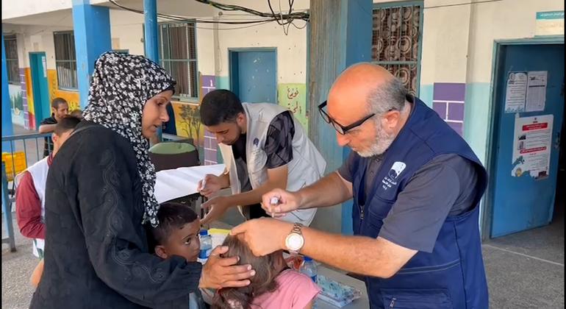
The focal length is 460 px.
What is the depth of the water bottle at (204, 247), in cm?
276.4
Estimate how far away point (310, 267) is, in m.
2.369
